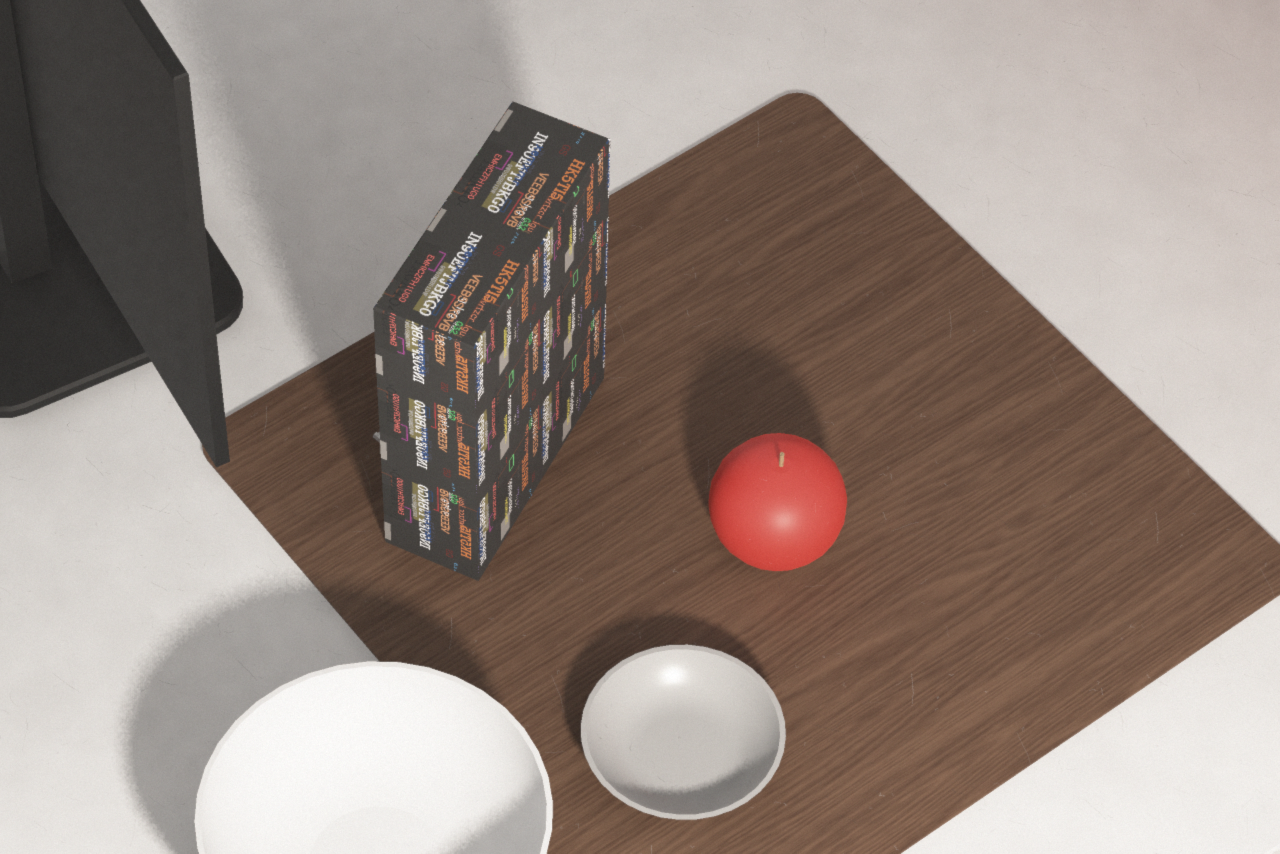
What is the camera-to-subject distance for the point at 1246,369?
7.270 ft

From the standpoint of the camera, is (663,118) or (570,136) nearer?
(570,136)

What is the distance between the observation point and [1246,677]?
209.3 centimetres

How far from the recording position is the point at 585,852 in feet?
6.617

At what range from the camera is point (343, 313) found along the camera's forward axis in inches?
87.57

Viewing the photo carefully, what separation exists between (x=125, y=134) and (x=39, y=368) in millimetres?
286

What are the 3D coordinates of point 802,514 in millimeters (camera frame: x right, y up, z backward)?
(87, -47, -2074)

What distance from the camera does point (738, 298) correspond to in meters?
2.235

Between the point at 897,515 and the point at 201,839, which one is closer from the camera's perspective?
the point at 201,839

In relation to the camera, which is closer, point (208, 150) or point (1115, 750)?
point (1115, 750)

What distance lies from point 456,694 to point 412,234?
1.157 ft

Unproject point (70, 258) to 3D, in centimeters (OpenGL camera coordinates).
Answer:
(-32.7, 9.7, -223.0)

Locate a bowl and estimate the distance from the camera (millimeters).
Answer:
[683,732], 2057 millimeters

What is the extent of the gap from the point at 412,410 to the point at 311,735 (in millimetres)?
178

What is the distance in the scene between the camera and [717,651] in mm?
2063

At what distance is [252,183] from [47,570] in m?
0.292

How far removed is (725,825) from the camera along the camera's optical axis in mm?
2028

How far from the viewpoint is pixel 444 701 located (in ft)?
6.630
